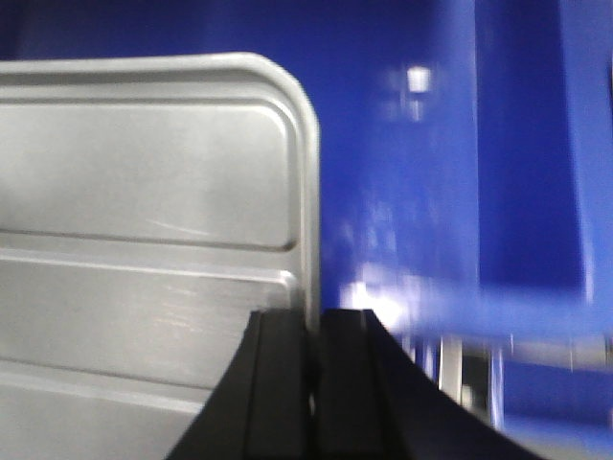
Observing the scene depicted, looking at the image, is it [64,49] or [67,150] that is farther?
[64,49]

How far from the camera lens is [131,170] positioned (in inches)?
5.02

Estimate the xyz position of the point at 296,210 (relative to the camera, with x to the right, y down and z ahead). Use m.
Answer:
(-0.002, -0.001, 0.118)

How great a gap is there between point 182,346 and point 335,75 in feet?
0.999

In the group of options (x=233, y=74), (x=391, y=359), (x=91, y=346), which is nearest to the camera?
(x=391, y=359)

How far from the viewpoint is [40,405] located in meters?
0.144

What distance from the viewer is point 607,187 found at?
0.214 metres

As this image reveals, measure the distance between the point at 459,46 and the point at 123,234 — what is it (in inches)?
13.19

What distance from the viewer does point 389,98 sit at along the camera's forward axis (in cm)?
37.6

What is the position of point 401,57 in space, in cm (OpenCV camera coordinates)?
(7.7, -12.6, 38.3)

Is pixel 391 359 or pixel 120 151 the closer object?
pixel 391 359

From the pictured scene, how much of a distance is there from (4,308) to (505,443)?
0.459 ft

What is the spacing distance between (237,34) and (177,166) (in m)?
0.331

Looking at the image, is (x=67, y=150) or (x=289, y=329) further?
(x=67, y=150)

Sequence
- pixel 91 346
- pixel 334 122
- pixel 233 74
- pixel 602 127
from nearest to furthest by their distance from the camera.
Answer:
pixel 233 74, pixel 91 346, pixel 602 127, pixel 334 122

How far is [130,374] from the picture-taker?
0.135m

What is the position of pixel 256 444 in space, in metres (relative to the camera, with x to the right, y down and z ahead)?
(-0.007, 0.032, 0.067)

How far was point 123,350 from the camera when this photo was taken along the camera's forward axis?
135 mm

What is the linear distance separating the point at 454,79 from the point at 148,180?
30.9cm

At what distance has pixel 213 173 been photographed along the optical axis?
123 mm

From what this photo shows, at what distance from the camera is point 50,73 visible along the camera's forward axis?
0.121 meters

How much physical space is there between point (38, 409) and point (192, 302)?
63mm

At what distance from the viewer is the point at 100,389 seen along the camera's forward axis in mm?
138
